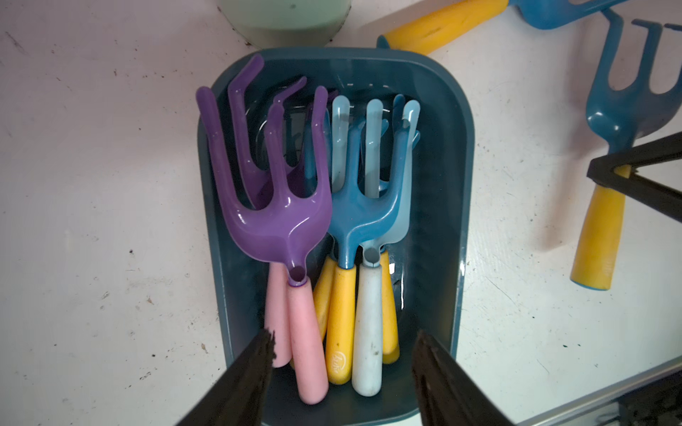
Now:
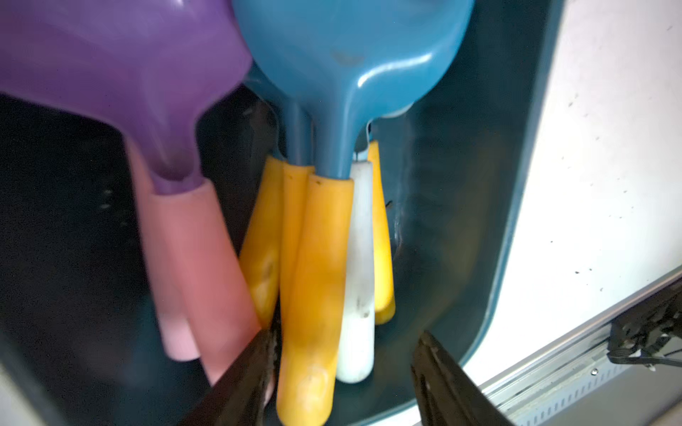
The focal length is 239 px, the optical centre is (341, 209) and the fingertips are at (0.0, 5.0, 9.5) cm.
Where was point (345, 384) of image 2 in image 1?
[361, 396]
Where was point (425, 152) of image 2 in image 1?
[417, 253]
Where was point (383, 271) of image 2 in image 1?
[390, 328]
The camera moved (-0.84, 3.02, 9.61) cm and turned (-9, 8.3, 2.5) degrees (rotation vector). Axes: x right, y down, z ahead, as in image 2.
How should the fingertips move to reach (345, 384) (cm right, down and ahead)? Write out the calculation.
Match in image 1: (361, 396)
Lens distortion: small, but non-square pixels can throw off triangulation
Depth ≈ 12.4 cm
Right of the camera ≈ 0.2 cm
Down from the camera ≈ 8.5 cm
Offset = (right, down, depth) - fingertips = (0.2, 8.5, 12.4) - (0.0, 5.0, 9.5) = (0.2, 3.5, 2.9) cm
Between the fingers? no
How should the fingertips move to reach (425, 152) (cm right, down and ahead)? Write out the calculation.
Match in image 1: (417, 253)
Lens distortion: small, but non-square pixels can throw off triangulation
Depth ≈ 13.1 cm
Right of the camera ≈ 4.6 cm
Down from the camera ≈ -2.9 cm
Offset = (right, down, depth) - fingertips = (4.6, -2.9, 13.1) - (0.0, 5.0, 9.5) = (4.6, -7.9, 3.6) cm
Between the fingers? no
